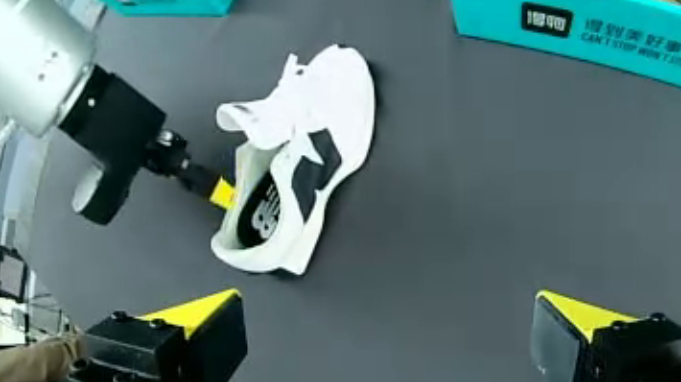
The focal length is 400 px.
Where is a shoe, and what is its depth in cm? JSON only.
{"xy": [307, 131], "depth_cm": 44.5}
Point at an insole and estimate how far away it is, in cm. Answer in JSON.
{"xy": [259, 212], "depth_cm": 45.5}
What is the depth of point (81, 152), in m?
0.67
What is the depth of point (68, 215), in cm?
64.3
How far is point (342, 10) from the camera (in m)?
0.55
